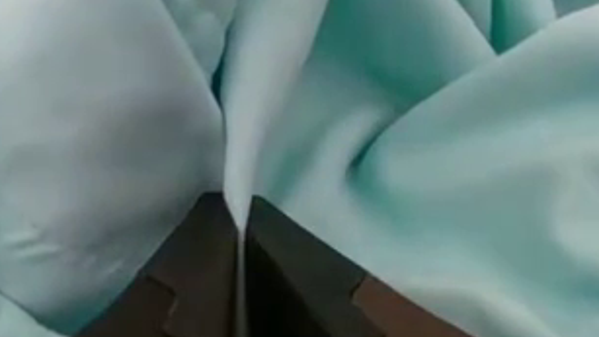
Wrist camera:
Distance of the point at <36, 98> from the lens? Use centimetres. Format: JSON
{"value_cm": 9.6}
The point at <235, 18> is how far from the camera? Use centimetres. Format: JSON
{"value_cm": 11.7}
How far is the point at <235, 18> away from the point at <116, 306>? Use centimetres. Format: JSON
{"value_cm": 6.7}
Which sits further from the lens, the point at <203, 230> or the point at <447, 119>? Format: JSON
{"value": "point at <447, 119>"}
